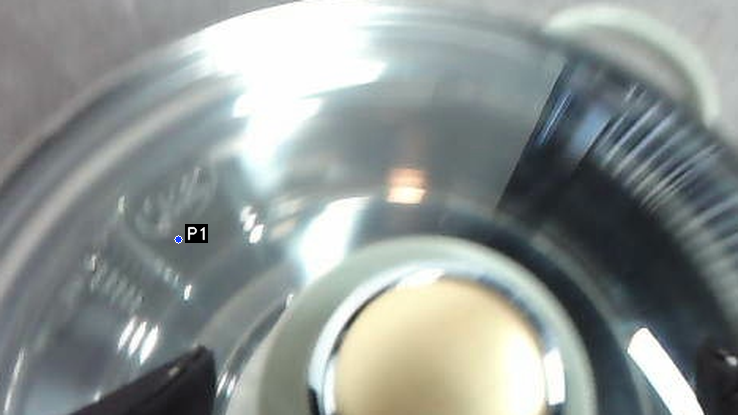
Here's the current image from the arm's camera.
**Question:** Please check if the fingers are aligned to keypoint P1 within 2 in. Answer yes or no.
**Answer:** No.

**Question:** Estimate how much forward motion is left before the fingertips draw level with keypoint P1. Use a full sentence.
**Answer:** For the fingertips to be even with keypoint P1, the arm must advance 3.6 in.

